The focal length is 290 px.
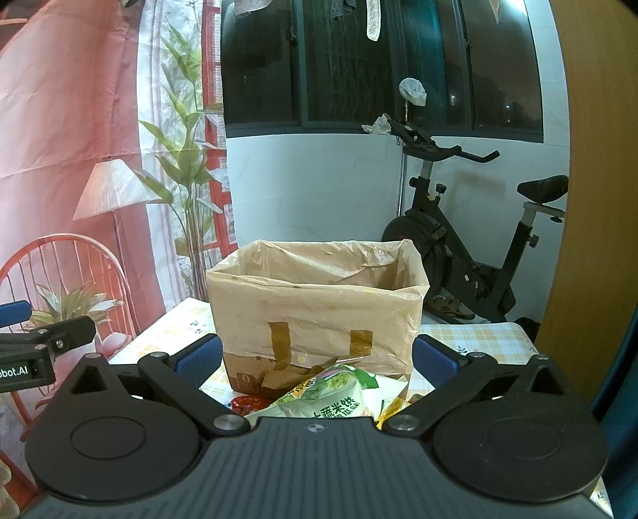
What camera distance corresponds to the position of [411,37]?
1540 mm

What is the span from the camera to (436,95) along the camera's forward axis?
1565 mm

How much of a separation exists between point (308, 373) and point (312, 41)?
1773 millimetres

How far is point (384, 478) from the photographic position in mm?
40

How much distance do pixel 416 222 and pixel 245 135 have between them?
93.3cm

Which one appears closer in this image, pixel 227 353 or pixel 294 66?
pixel 227 353

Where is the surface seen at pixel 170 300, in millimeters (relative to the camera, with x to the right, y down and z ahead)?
(-423, 106, 794)

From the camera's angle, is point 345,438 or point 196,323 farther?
point 196,323

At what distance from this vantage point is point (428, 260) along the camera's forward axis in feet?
4.71

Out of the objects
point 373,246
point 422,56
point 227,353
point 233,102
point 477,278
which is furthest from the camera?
point 422,56

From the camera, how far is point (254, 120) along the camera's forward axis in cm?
139.0

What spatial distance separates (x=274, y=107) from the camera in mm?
1426

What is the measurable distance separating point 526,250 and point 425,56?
1.42 metres

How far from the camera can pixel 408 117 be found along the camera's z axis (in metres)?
1.68

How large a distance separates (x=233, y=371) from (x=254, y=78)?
145.9cm

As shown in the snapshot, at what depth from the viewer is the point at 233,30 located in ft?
3.86

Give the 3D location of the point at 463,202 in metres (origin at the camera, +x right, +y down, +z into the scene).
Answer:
(0.807, -0.334, 1.461)
